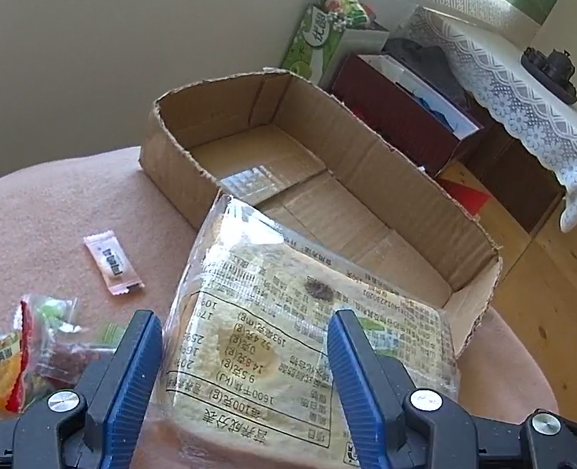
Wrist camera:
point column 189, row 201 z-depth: 28 cm
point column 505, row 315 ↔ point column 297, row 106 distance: 67 cm
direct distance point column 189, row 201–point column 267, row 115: 16 cm
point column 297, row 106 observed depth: 39 cm
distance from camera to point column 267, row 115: 40 cm
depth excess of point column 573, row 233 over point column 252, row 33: 43 cm
